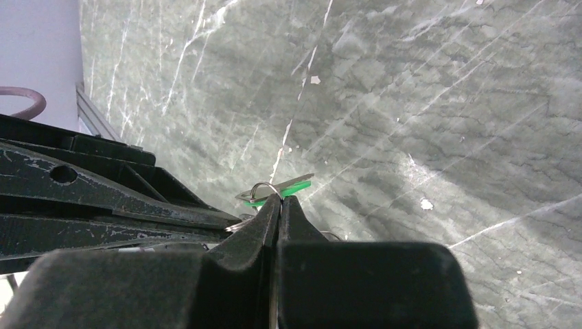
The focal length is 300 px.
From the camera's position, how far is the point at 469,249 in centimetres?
16.8

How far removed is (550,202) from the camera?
0.140 m

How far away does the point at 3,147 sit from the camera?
0.386 feet

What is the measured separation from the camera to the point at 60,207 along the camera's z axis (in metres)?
0.130

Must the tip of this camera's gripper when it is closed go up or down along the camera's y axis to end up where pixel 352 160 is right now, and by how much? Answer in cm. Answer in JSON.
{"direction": "up", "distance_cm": 2.1}

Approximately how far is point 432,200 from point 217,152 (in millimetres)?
217

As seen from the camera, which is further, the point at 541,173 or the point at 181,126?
the point at 181,126

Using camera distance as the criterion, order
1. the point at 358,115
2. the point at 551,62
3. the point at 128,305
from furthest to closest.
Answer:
the point at 358,115, the point at 551,62, the point at 128,305

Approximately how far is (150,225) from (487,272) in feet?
0.589

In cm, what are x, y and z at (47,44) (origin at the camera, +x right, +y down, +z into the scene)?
(-43.6, -20.8, 51.5)

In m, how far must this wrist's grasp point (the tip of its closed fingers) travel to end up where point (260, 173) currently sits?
0.130

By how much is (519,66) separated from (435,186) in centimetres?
7.3

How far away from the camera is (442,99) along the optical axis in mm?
161

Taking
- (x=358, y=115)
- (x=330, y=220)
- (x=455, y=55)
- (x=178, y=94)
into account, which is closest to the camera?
(x=455, y=55)

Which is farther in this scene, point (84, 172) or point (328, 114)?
point (328, 114)

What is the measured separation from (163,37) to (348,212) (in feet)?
0.947

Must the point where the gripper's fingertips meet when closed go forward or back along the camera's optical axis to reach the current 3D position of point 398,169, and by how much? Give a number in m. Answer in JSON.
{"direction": "forward", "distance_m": 0.037}

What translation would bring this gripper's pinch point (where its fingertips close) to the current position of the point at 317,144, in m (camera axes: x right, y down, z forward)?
(0.022, -0.032, 0.076)

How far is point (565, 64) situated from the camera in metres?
0.126

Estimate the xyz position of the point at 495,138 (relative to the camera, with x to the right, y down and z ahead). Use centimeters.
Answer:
(10.0, -1.3, 14.9)

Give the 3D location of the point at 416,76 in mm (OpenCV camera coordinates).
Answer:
(68, -49, 167)

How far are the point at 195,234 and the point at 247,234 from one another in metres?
0.062

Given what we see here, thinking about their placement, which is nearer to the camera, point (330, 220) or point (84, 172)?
point (84, 172)

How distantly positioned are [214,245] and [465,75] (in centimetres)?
15.4

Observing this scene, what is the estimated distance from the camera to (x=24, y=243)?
12.2 cm

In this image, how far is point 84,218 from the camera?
13.4 centimetres

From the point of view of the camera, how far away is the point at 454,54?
153 millimetres
